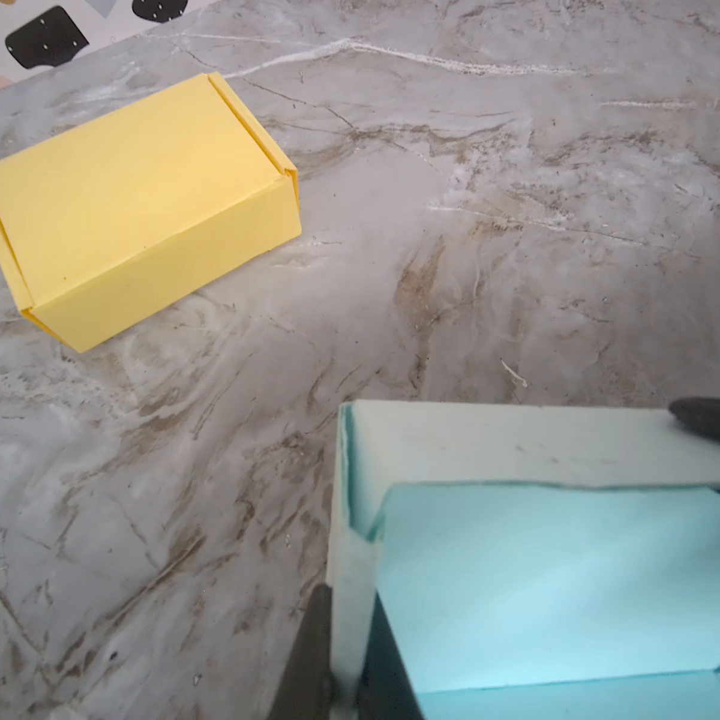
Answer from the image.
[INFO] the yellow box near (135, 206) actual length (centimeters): 15.5
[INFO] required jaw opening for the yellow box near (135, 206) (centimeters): 10.9
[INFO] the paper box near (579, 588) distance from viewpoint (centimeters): 12.3
